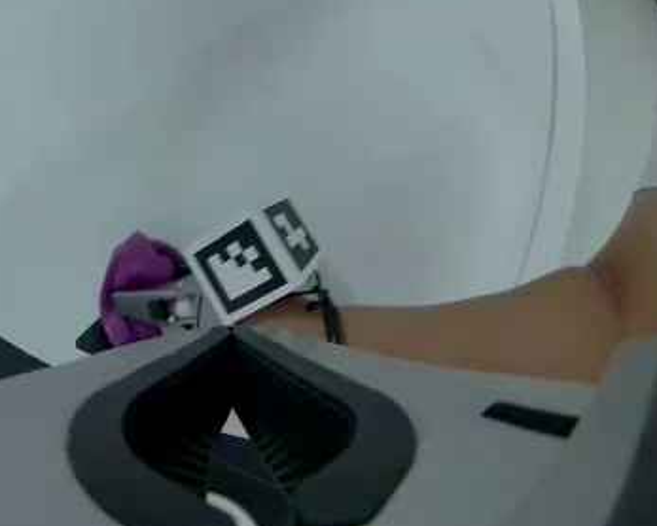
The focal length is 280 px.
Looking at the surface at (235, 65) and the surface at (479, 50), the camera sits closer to the surface at (235, 65).
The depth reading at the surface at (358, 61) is 31 cm.
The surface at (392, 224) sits 39 cm from the camera.
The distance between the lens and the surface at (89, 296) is 32 cm.
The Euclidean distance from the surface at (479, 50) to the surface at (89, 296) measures 67 cm.
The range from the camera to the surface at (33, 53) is 18 cm.
